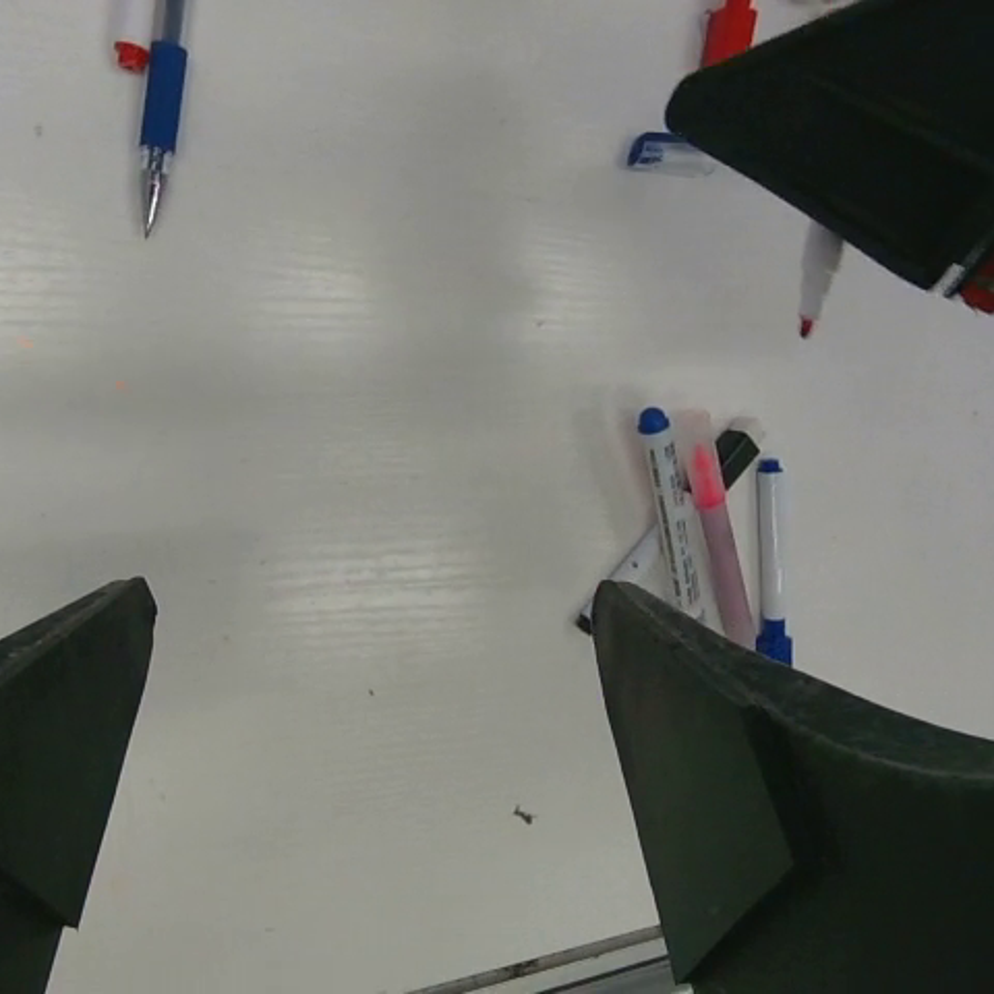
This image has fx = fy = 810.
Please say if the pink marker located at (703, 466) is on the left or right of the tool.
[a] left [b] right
b
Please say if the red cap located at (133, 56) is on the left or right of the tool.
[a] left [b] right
a
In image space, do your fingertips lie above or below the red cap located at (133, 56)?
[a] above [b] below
b
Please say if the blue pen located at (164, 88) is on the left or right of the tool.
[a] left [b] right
a
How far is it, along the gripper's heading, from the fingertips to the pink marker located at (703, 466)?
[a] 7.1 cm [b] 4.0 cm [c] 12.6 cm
c
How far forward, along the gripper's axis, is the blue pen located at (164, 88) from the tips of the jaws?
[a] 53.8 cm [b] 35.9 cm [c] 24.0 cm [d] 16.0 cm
d
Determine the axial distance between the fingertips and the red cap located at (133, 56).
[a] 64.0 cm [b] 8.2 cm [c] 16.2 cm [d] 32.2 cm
c
